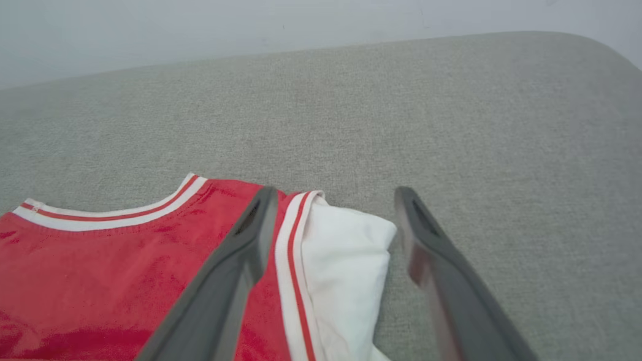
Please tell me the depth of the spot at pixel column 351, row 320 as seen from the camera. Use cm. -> 14.8 centimetres from the camera.
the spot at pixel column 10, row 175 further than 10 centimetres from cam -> Yes
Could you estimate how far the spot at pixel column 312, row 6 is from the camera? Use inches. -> About 19.0 inches.
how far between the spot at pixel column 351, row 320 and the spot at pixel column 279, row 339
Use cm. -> My estimate is 3.8 centimetres.
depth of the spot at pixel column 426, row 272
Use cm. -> Maybe 8.0 centimetres.
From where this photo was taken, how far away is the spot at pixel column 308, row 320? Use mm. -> Maybe 153 millimetres.
